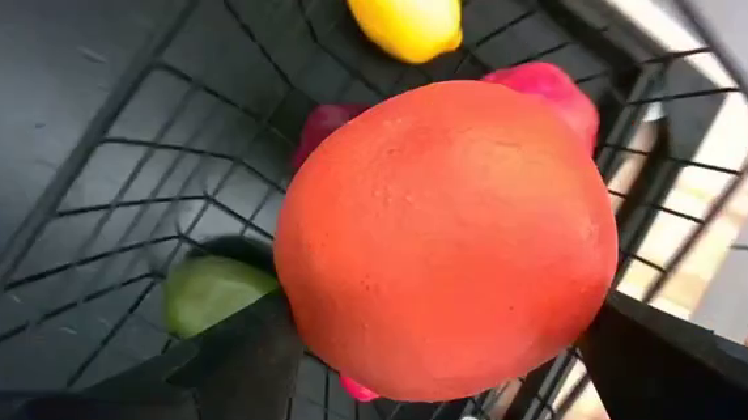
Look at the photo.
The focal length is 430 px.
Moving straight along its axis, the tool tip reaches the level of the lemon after sixteen centimetres.
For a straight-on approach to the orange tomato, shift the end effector zero centimetres left and three centimetres up.
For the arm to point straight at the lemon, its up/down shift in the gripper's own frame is eight centimetres up.
